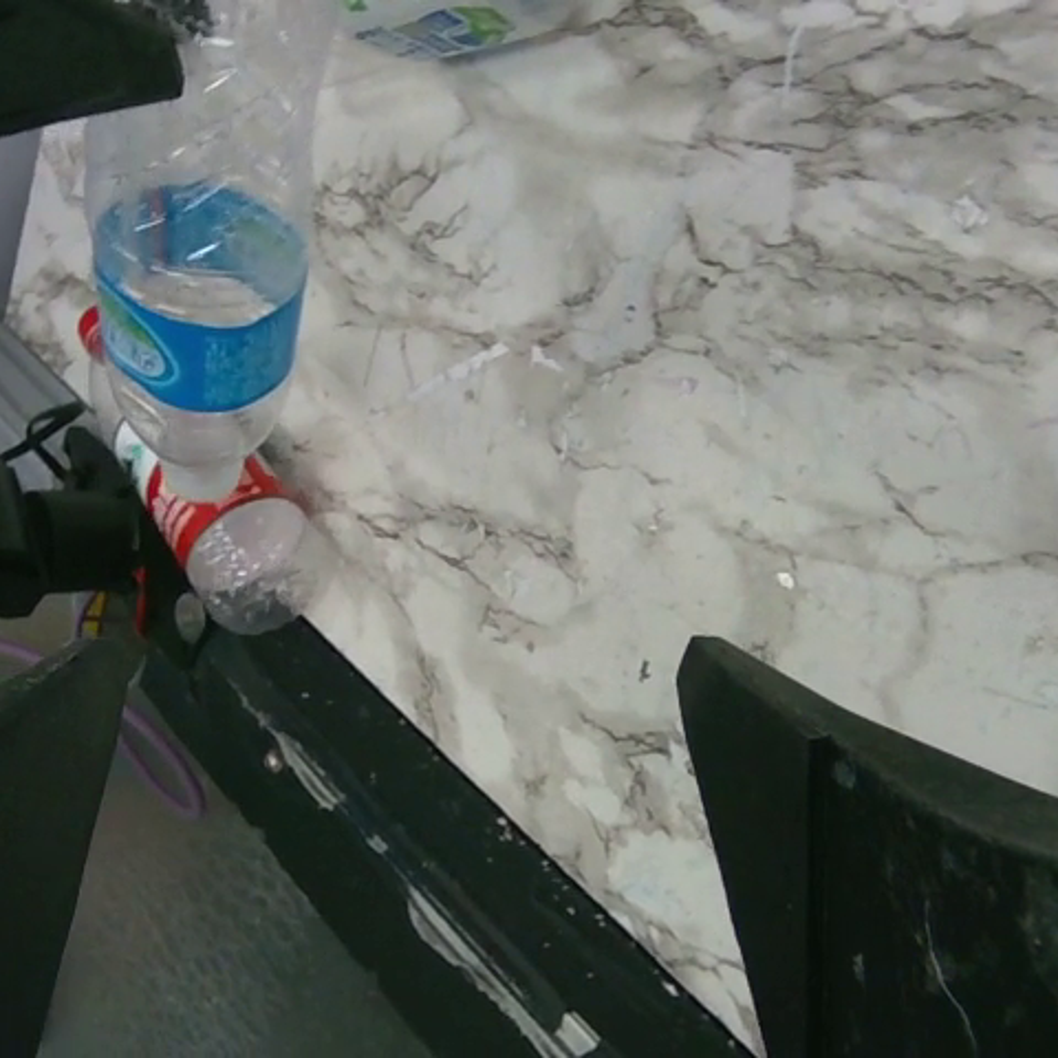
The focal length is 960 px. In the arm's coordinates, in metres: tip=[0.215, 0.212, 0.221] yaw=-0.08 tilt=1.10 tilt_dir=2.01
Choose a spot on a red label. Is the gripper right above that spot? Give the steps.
Red label: pixel (181, 516)
Going straight down, the gripper lands at: (873, 594)
Gap right in the image ≈ -0.295 m
Gap up in the image ≈ 0.031 m
Image right, in the arm's axes = (cos(yaw), sin(yaw)) = (cos(-0.08), sin(-0.08)) = (0.997, -0.080)
Image up, in the arm's axes = (-sin(yaw), cos(yaw)) = (0.080, 0.997)
Move = gap right · image right + gap up · image up = -0.295 · (0.997, -0.080) + 0.031 · (0.080, 0.997) = (-0.292, 0.055) m
Target = tip + move = (0.215, 0.212) + (-0.292, 0.055) = (-0.077, 0.267) m
Distance to move = √((-0.292)² + 0.055²) = 0.297 m
Lined up (within 0.02 m)? 0.297 ≥ 0.02, so no
